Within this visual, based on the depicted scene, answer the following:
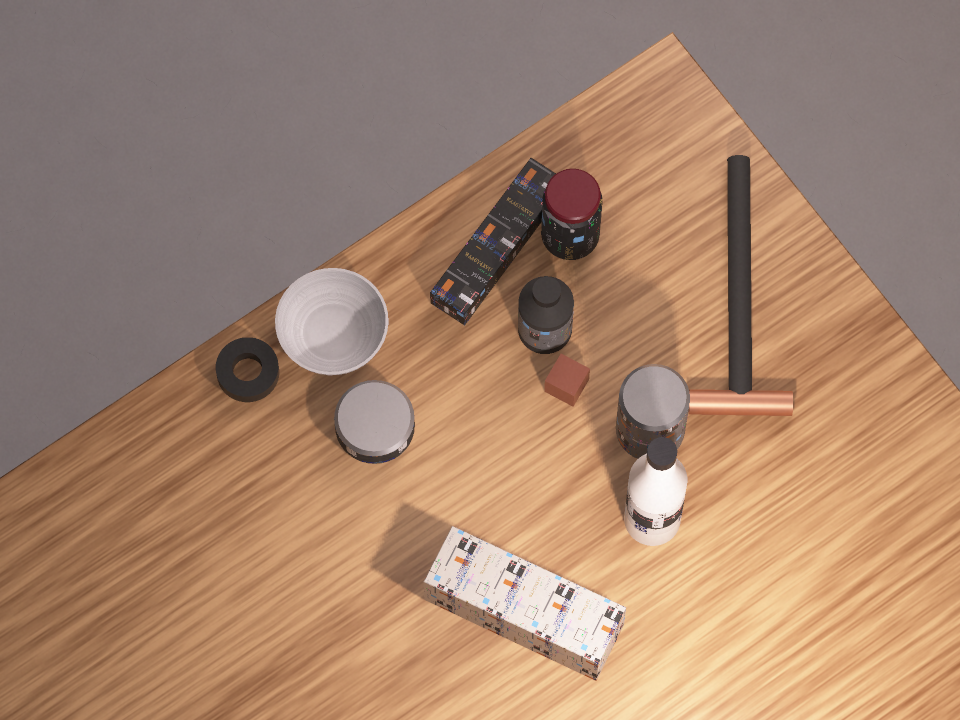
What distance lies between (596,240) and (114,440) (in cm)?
56.1

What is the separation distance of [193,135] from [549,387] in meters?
1.159

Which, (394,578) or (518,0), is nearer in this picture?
(394,578)

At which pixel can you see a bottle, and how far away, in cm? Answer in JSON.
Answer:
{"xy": [545, 314], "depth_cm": 394.2}

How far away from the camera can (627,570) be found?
3.950 metres

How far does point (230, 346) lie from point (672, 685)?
0.595 m

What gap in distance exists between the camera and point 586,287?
405.5 centimetres

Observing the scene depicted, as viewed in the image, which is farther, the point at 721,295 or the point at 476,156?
the point at 476,156

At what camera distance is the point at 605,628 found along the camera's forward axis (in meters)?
3.856

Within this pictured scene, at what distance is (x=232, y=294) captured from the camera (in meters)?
4.932

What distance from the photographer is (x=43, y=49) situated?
16.563 feet

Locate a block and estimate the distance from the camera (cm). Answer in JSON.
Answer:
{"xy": [567, 380], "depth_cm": 398.3}

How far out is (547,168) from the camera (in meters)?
4.063

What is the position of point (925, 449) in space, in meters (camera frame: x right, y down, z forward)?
(0.474, 0.095, 3.994)

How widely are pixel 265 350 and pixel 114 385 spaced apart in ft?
2.998

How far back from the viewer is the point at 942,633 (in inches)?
154.61

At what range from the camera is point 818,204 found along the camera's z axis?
497.4cm

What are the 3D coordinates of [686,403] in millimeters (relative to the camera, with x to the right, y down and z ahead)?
(215, 45, 3896)

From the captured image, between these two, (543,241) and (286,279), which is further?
(286,279)
